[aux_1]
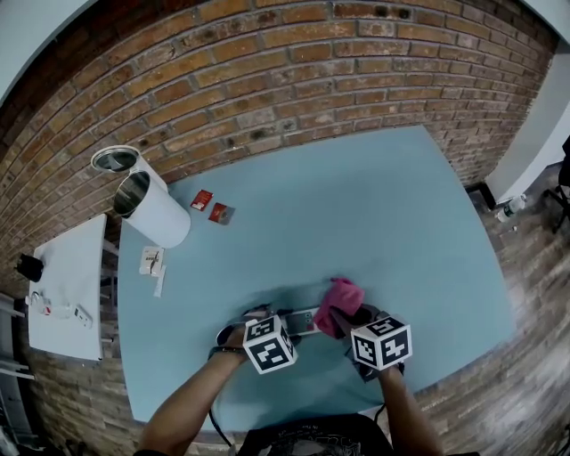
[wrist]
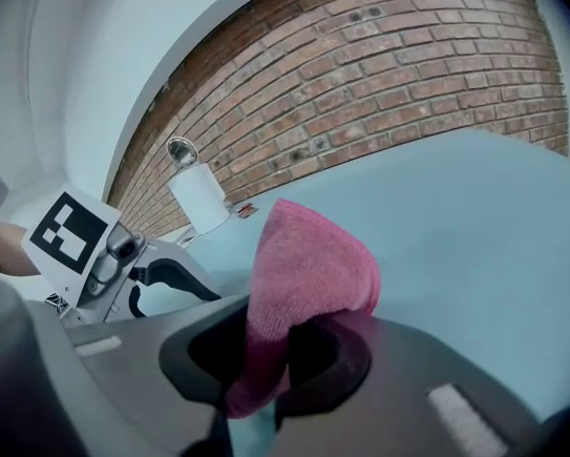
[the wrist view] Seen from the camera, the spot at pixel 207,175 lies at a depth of 0.500 m.
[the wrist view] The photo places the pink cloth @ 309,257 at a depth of 0.096 m.
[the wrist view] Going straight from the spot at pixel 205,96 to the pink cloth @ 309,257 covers 0.716 m.
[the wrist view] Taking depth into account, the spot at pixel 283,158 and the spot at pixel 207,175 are 0.277 m apart.
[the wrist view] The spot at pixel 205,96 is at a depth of 0.461 m.
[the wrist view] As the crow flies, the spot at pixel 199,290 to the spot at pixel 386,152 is 0.561 m.
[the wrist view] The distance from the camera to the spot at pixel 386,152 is 0.410 m.
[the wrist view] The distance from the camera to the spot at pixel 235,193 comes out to 0.679 m.
